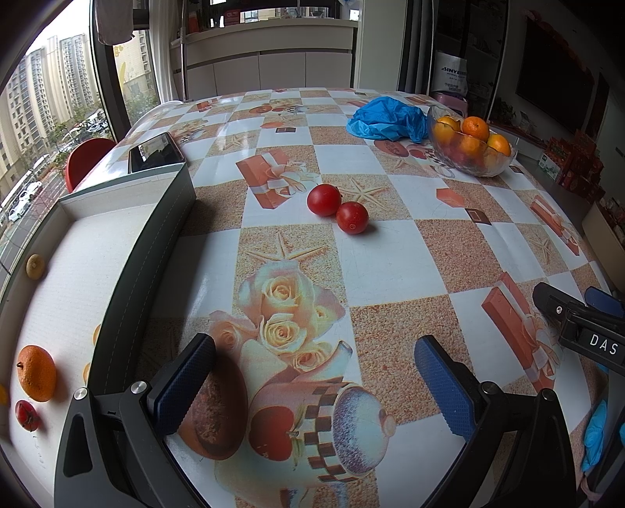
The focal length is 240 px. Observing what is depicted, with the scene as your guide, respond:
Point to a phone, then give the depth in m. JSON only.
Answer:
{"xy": [156, 150], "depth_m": 0.249}

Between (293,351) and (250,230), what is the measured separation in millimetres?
89

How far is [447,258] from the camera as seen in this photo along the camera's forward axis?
0.493 ft

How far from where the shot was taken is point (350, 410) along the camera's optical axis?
9.6 centimetres

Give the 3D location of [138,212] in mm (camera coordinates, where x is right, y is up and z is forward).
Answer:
(-164, 50, 175)

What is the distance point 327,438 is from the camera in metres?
0.087

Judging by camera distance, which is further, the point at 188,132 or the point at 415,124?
the point at 188,132

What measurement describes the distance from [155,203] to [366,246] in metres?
0.189

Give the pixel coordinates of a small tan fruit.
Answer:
(35, 266)

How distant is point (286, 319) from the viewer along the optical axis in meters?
0.124

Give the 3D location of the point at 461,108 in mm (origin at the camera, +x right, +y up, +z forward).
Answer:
(1024, 1112, 1189)

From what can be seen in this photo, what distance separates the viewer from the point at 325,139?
259mm

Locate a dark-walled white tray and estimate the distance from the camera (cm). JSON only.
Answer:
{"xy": [156, 242], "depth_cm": 12.9}

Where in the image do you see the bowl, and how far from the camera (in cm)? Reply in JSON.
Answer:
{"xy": [469, 156], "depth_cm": 20.6}

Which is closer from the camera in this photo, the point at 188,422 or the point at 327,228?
the point at 188,422

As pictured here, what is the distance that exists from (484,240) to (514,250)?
3.7 centimetres

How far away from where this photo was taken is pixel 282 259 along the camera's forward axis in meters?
0.147

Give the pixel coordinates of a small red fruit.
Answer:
(26,415)

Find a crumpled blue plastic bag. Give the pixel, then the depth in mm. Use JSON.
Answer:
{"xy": [386, 123], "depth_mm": 254}

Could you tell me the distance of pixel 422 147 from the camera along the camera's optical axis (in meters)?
0.266

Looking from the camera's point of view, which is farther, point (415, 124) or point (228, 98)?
point (228, 98)

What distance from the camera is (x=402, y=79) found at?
3.563 feet

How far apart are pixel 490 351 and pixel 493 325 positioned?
0.75 inches
